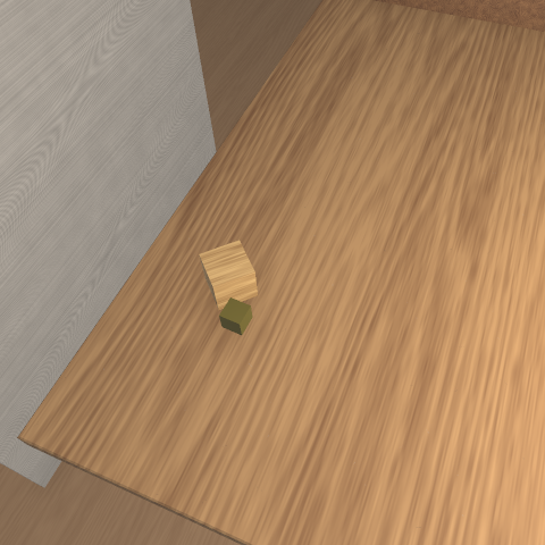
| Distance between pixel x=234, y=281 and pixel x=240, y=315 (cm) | 4.0 |
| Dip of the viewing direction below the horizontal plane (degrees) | 55 |
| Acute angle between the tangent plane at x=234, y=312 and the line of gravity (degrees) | 90 |
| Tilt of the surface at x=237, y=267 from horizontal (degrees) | 0 |
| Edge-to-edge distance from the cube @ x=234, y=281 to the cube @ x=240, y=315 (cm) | 0.6 |
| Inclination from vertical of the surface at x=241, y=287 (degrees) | 0 |
